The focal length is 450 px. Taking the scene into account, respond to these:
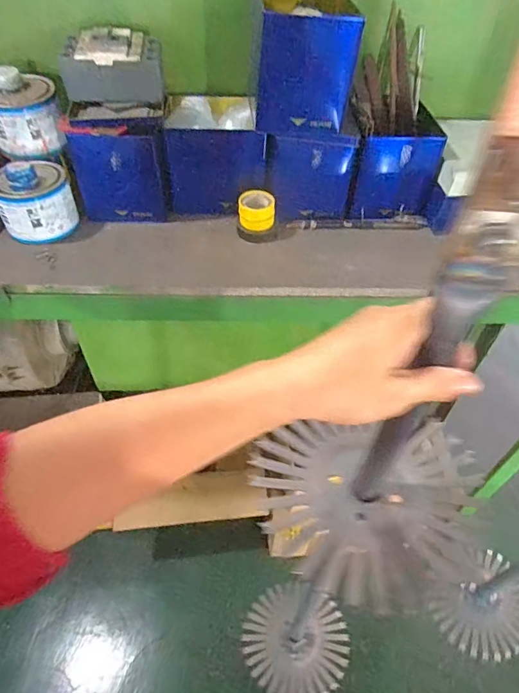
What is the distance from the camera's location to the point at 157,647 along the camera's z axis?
1224 mm

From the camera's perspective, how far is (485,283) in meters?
0.230

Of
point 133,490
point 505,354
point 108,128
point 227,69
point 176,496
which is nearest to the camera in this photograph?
point 133,490

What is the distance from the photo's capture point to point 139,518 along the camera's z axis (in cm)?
117.0

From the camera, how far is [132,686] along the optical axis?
1.161m

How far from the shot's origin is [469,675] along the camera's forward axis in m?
1.140

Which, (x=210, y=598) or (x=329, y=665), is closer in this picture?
(x=329, y=665)

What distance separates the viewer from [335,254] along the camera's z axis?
0.693 meters

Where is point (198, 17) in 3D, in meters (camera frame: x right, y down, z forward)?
(-0.094, -0.511, 0.696)

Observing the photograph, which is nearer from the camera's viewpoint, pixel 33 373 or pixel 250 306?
pixel 250 306

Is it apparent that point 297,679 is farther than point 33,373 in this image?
No

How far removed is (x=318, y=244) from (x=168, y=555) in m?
1.084

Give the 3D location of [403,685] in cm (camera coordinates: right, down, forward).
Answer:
(37.6, 88.7, 117.2)

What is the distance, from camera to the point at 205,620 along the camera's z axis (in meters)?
1.280

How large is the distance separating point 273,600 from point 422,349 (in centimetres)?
91.2

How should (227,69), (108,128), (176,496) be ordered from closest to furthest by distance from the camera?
(108,128)
(227,69)
(176,496)

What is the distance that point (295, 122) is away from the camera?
25.63 inches

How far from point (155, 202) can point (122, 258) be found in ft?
0.402

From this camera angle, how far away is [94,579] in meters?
1.284

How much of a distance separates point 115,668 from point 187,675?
188 millimetres

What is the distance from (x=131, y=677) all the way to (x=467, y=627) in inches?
33.57

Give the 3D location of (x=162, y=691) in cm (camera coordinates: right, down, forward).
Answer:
(-25.3, 90.2, 117.1)

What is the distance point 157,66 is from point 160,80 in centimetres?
1.7
